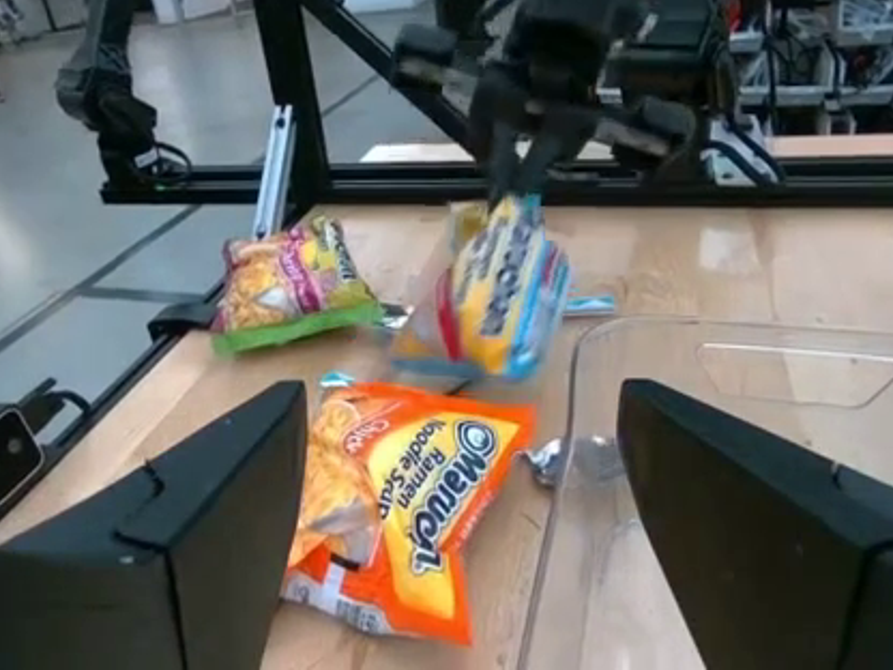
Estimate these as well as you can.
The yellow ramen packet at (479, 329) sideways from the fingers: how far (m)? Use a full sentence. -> The arm's lateral step to align the jaws with the yellow ramen packet at (479, 329) is 0.036 m to the right.
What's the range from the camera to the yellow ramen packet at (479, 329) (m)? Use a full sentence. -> Measured from the camera, the yellow ramen packet at (479, 329) is 0.378 m away.
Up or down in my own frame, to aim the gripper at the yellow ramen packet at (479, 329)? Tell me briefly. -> The gripper should go down.
